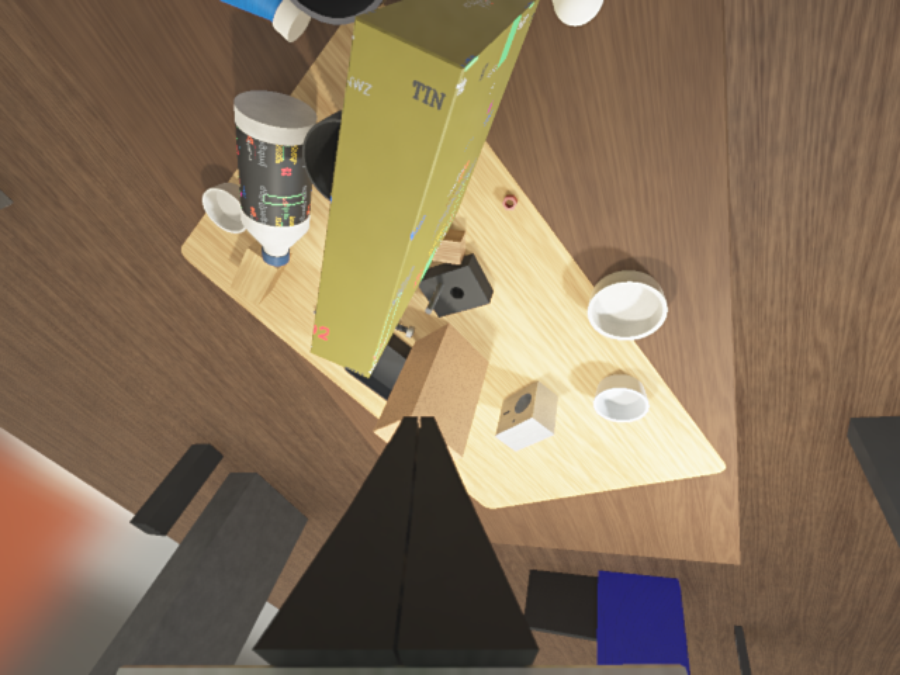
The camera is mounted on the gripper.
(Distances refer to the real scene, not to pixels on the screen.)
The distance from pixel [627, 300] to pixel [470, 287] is 17 cm.
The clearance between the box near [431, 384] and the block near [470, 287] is 3 cm.
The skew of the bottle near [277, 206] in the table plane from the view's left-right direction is 73 degrees.
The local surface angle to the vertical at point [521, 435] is 90 degrees.
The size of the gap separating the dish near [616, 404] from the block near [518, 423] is 5 cm.
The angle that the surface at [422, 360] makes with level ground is 90 degrees.
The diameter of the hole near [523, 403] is 3 cm.
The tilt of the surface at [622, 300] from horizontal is 0 degrees.
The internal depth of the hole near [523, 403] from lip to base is 1 cm.
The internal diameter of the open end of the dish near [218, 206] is 5 cm.
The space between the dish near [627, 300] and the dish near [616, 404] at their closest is 7 cm.
